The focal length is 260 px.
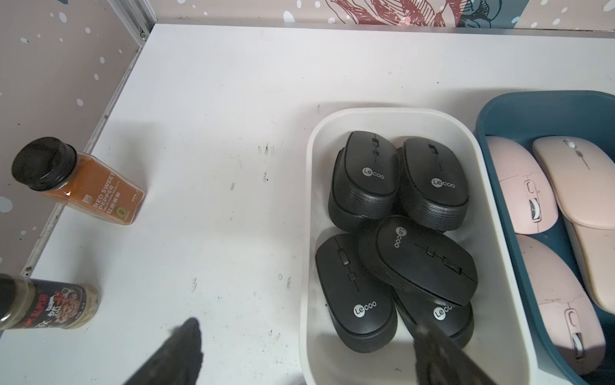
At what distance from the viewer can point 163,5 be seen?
442 millimetres

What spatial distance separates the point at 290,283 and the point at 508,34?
46.3 cm

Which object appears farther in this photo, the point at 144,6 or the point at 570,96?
the point at 144,6

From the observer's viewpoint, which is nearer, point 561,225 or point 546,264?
point 546,264

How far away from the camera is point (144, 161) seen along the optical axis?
1.082 ft

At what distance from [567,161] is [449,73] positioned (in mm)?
173

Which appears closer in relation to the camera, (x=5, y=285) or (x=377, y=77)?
(x=5, y=285)

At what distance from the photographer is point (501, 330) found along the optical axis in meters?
0.202

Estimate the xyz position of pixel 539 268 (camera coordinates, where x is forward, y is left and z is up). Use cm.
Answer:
(22.7, -20.0, -6.2)

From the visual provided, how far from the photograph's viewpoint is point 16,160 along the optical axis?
0.209 metres

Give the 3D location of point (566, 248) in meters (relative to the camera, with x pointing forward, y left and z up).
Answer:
(0.265, -0.262, -0.053)

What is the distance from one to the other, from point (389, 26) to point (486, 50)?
0.497ft

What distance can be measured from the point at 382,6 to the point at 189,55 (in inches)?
12.58

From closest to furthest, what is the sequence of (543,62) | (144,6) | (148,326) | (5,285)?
(5,285) < (148,326) < (543,62) < (144,6)

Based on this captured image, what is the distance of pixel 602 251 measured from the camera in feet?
0.786

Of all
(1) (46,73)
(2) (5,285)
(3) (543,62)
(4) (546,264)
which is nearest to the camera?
(2) (5,285)

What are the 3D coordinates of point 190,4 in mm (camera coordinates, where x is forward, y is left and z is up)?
(438, 205, 309)

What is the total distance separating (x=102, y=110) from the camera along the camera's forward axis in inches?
16.44

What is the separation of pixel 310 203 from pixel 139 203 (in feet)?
0.701

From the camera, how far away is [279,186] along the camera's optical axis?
30.8 centimetres

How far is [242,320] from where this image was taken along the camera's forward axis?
0.257 meters

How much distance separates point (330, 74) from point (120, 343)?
1.268ft

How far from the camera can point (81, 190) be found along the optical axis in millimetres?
231
